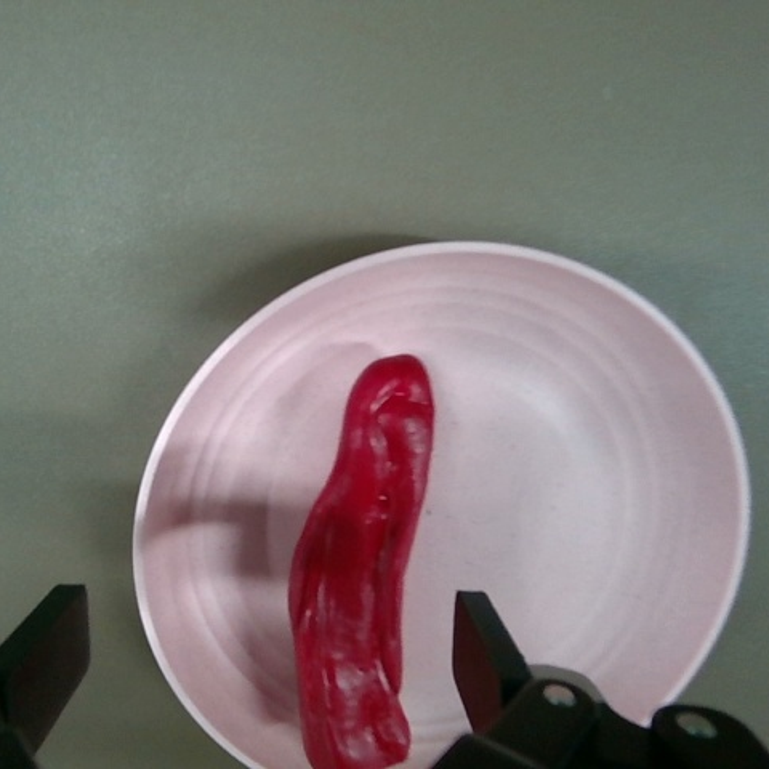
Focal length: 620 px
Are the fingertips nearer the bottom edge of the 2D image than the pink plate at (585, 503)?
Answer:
Yes.
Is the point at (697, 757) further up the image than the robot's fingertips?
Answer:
No.
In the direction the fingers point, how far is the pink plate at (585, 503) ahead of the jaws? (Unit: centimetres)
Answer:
Approx. 5.5 centimetres.
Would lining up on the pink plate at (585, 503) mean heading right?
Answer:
Yes.
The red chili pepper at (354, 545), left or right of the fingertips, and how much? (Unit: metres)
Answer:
Right 0.023 metres.
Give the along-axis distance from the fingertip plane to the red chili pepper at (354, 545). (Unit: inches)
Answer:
Approx. 0.8 inches.
